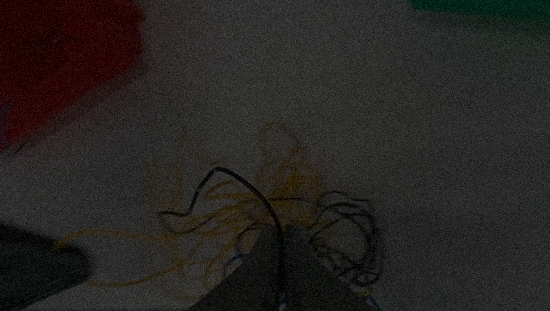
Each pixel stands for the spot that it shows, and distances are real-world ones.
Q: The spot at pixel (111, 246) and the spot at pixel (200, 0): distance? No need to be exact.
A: 218 mm
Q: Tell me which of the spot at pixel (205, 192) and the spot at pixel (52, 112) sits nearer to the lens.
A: the spot at pixel (205, 192)
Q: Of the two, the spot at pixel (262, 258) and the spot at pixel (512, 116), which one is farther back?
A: the spot at pixel (512, 116)
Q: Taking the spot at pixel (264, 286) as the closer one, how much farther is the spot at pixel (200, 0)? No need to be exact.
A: 265 mm
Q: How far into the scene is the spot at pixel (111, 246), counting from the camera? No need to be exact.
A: 368 mm
